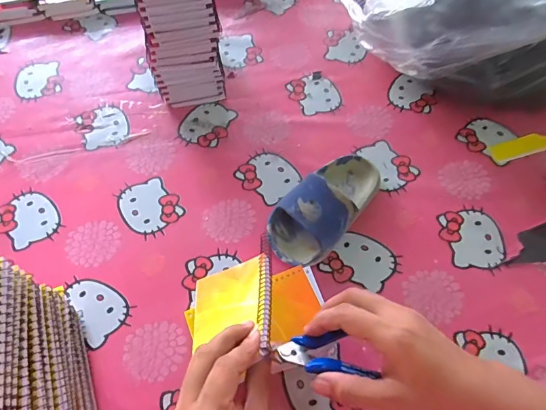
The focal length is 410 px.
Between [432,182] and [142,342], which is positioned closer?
[142,342]

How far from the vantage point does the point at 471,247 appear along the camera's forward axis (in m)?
0.516

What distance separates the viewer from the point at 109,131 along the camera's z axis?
1.945 ft

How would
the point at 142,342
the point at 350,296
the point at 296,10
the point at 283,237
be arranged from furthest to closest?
the point at 296,10
the point at 283,237
the point at 142,342
the point at 350,296

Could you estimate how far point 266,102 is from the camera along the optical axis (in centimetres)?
63.3

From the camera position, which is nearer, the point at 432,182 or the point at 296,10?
the point at 432,182

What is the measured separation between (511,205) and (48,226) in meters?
0.596

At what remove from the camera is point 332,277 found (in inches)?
19.30

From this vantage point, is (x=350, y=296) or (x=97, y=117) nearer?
(x=350, y=296)

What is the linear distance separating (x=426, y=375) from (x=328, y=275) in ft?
0.715

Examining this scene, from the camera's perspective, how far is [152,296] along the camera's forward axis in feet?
1.555

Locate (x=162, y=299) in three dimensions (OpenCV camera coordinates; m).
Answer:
(-0.129, 0.110, 0.472)

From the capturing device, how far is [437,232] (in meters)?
0.524

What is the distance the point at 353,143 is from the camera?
59.5 cm

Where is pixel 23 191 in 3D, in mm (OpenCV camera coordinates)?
(-338, -19, 540)

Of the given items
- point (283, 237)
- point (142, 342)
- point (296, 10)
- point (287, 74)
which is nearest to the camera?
point (142, 342)

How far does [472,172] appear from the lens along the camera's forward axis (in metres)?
0.571

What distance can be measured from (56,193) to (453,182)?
1.747 ft

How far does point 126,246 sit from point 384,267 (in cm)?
31.7

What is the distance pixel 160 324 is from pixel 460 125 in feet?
1.618

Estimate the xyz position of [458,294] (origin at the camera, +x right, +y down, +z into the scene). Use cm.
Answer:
(21.3, 10.3, 48.5)

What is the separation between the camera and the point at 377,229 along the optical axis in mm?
524

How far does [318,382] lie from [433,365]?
8.0cm
